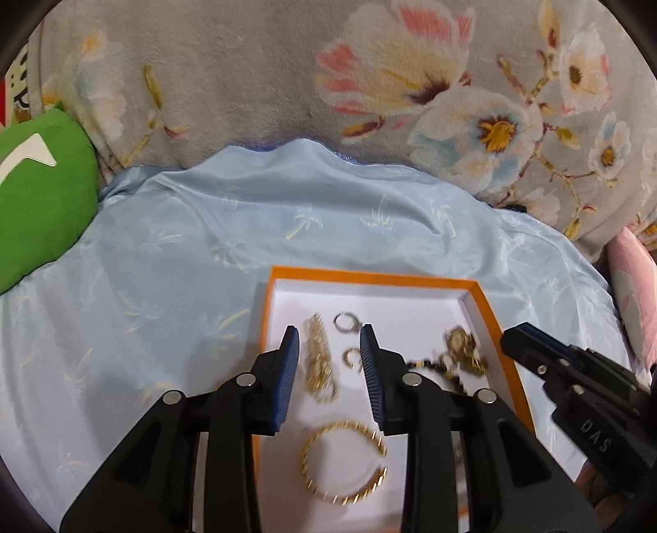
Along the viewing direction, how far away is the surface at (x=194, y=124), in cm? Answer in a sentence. From where the picture was taken, the surface at (x=194, y=124) is about 26.4 cm away.
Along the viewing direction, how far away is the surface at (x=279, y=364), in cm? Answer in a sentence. From where the picture was taken, the surface at (x=279, y=364) is about 8.9 cm away.
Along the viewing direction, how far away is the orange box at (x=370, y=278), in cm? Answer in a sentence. From where the picture was taken, the orange box at (x=370, y=278) is about 21.9 cm away.
